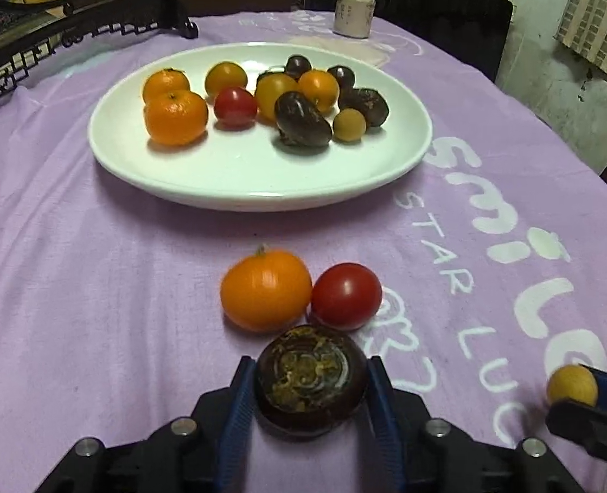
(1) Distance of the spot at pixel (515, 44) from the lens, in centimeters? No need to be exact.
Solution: I'd say 117 cm.
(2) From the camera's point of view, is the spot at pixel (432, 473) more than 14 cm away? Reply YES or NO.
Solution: NO.
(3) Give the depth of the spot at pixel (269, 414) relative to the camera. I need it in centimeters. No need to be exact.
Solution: Roughly 10 cm.
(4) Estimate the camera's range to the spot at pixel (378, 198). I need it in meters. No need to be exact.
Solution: 0.21 m.
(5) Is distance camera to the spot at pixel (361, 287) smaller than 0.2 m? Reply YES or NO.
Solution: YES.
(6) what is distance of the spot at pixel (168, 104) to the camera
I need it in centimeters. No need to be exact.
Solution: Somewhere near 20 cm.
